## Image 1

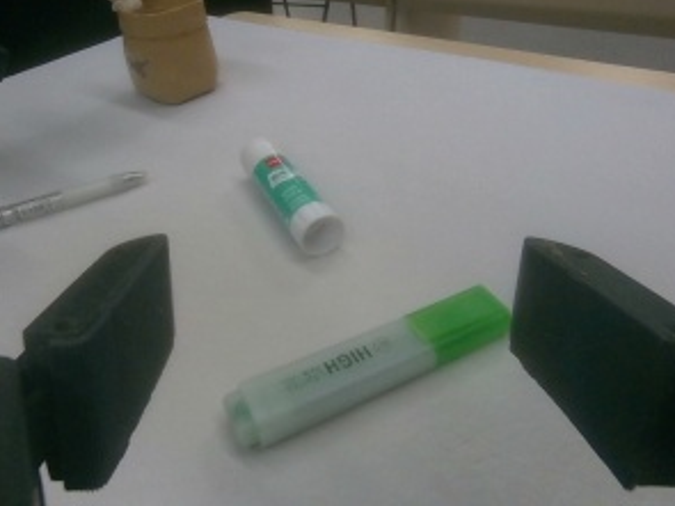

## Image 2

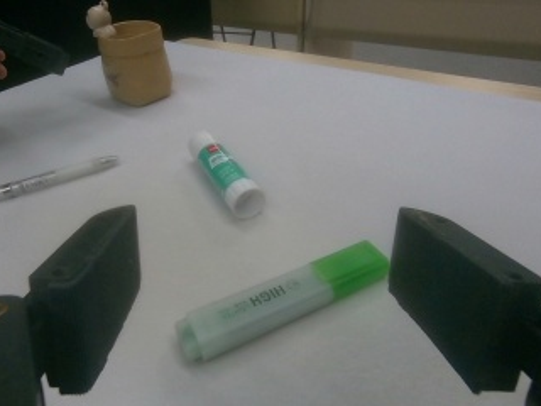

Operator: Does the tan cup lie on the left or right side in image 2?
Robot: Left
